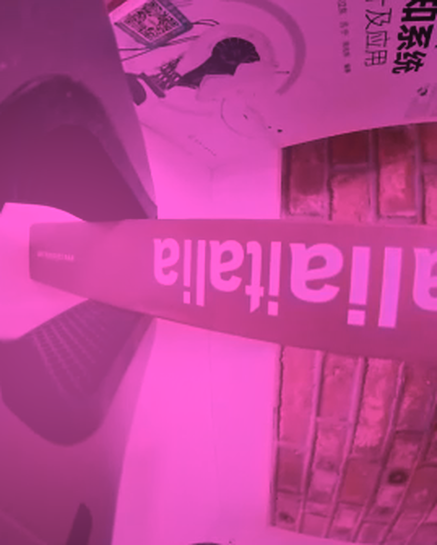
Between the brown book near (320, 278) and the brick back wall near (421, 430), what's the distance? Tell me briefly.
I'd say 400 mm.
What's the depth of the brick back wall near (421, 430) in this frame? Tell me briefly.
Depth: 245 mm.
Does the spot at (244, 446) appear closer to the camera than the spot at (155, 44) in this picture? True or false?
false
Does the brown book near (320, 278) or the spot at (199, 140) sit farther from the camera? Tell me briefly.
It would be the spot at (199, 140).
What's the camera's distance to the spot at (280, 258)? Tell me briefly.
It's 55 mm away.
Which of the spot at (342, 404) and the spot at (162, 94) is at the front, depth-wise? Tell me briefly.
The spot at (162, 94), it seems.
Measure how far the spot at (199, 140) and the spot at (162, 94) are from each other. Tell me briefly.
Just about 69 mm.
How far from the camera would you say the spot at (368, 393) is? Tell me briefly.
The spot at (368, 393) sits about 283 mm away.
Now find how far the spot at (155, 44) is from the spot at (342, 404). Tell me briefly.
That's roughly 431 mm.
